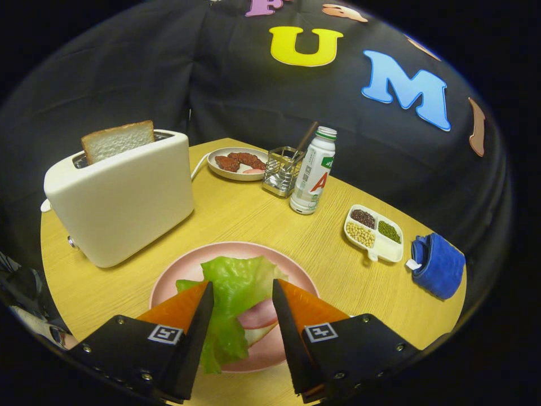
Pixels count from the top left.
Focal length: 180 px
How far do you reckon the spot at (203, 154) is from the caddy located at (281, 172)? (in m) Roughly is fine.
Answer: 0.35
Please tell me whether the spot at (168, 150) or the toaster is farther from the camera.
Answer: spot at (168, 150)
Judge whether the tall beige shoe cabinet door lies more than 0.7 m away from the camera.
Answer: not found
Point to a plate.
Answer: (298, 279)
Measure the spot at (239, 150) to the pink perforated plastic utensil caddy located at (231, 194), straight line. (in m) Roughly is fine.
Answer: can't see any pink perforated plastic utensil caddy
